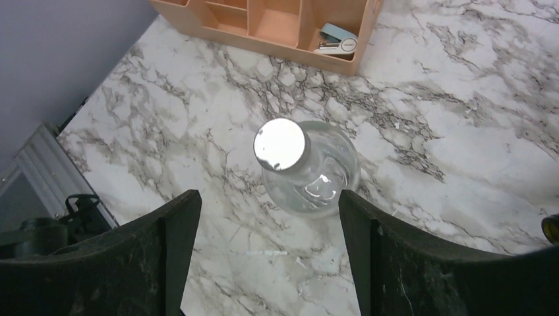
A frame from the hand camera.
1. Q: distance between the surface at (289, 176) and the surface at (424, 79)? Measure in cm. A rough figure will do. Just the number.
30
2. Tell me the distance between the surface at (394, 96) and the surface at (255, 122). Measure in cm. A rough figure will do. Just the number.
20
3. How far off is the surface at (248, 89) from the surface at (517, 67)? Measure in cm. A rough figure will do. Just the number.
36
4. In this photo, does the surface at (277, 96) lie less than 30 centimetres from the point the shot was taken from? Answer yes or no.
No
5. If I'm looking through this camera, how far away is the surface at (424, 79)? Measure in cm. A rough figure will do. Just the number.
38
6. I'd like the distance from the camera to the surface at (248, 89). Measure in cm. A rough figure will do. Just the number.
45
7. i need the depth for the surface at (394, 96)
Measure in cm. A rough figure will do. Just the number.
39
